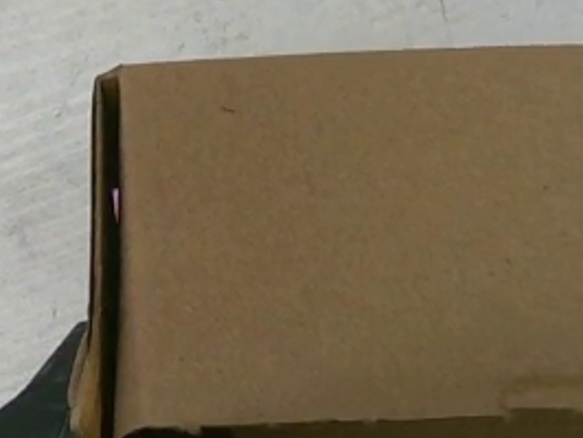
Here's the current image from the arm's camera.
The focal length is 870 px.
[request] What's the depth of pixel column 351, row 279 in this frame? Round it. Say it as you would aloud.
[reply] ten centimetres
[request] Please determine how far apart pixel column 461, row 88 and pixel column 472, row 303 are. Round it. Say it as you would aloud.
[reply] three centimetres
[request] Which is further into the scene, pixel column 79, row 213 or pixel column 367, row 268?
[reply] pixel column 79, row 213
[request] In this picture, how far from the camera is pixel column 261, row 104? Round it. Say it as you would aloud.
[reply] eleven centimetres
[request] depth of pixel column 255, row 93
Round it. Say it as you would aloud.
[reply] eleven centimetres
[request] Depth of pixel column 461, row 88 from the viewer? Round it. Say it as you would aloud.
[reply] eleven centimetres
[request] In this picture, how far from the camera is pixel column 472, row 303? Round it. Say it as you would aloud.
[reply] ten centimetres
